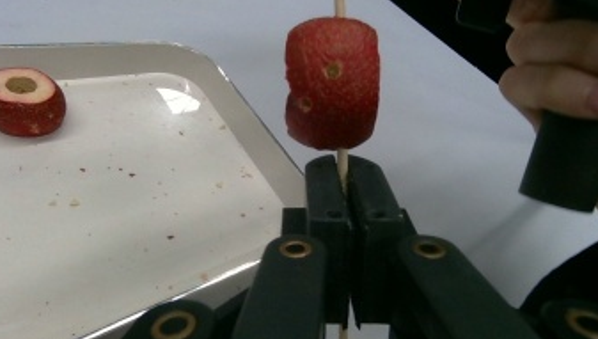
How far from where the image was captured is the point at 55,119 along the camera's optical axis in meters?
0.17

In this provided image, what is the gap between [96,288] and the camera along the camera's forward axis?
5.45 inches

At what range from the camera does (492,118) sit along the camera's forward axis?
0.36 metres

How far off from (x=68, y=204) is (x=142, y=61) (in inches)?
4.06

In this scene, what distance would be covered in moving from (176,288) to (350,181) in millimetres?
91

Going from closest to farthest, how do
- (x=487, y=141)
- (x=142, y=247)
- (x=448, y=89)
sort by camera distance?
(x=142, y=247), (x=487, y=141), (x=448, y=89)

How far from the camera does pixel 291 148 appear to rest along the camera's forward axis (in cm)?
23.2

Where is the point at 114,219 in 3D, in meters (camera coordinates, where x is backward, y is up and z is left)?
(-0.159, -0.020, 0.076)

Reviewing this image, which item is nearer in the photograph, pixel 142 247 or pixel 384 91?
pixel 142 247

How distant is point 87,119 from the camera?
189 millimetres

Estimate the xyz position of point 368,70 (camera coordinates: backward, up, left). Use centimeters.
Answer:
(-8.3, 2.2, -1.5)

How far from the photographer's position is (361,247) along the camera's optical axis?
7.8cm

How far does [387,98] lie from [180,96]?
0.17 metres

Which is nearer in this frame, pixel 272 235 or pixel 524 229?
pixel 272 235

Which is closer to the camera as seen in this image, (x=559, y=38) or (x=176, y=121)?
(x=559, y=38)

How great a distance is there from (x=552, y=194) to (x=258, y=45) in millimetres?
234

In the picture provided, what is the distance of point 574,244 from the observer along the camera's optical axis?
26.1 centimetres

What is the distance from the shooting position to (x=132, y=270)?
0.483 ft

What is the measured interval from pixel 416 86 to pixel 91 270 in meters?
0.30

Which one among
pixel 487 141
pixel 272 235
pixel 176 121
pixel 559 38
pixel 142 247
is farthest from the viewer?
pixel 487 141

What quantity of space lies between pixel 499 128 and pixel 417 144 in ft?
0.38

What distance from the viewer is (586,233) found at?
27.5 cm

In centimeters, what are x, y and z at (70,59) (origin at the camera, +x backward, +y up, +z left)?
(-20.0, 5.8, 12.0)
